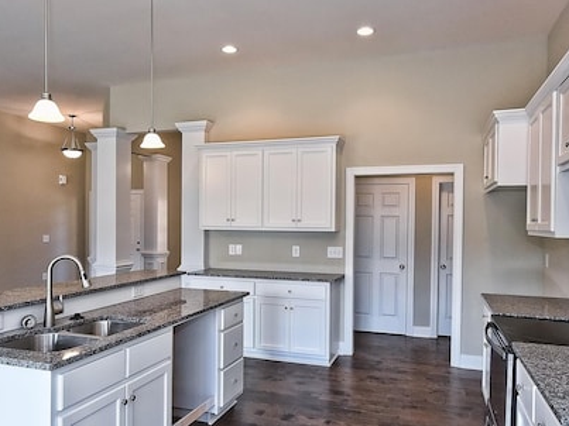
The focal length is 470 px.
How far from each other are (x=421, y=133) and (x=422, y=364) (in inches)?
92.4

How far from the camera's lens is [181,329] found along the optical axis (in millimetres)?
3286

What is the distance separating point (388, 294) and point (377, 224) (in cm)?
91

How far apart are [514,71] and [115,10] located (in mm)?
3644

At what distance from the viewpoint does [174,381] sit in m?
3.27

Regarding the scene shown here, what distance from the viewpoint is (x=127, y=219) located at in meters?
6.06

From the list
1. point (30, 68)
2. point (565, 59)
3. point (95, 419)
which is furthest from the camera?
point (30, 68)

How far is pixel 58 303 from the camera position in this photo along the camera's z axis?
2.58 m

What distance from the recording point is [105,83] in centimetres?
589

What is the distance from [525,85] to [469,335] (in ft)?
8.07

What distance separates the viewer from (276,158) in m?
4.95

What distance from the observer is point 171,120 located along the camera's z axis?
5.70m

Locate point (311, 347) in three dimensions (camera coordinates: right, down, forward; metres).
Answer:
(0.27, 1.35, 4.62)

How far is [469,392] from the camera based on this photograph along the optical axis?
3.90m

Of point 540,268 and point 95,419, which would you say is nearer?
point 95,419

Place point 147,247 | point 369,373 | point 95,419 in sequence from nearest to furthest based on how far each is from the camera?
point 95,419, point 369,373, point 147,247

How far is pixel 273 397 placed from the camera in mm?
3754

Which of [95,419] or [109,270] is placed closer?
[95,419]

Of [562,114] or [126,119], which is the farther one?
[126,119]

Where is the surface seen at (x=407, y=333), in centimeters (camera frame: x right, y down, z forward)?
(156, 154, 592)

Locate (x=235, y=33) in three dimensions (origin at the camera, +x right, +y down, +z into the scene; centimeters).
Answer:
(-45, -164, 434)

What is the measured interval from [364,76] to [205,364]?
3369mm

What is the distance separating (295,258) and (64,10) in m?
3.22
